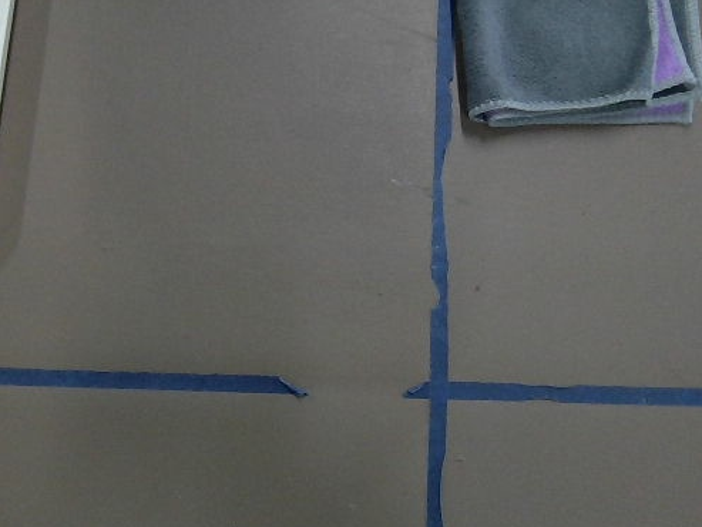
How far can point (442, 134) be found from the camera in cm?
38.6

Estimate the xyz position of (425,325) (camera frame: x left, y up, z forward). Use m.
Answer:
(-0.042, -0.035, 0.374)

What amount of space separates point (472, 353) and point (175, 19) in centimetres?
26.4

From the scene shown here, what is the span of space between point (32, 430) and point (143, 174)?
0.525ft

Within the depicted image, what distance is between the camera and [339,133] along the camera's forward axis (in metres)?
0.386

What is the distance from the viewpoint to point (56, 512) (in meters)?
0.361

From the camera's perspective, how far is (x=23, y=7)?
0.393 metres

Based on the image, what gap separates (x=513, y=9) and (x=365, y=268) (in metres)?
0.170

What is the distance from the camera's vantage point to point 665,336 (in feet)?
1.228

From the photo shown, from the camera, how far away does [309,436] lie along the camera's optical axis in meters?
0.367

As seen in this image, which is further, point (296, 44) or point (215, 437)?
point (296, 44)

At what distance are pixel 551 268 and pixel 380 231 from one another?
0.323ft

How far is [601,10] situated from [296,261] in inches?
8.79

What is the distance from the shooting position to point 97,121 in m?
0.385

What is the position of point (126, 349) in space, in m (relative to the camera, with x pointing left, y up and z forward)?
(0.129, -0.049, 0.371)

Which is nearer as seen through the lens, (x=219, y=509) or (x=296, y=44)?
(x=219, y=509)

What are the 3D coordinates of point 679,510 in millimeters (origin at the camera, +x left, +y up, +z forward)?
(-178, -134, 364)

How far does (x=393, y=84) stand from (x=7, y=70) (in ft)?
0.762

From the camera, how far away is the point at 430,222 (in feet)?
1.248

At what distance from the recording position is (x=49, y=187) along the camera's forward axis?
14.99 inches

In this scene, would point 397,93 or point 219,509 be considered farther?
point 397,93
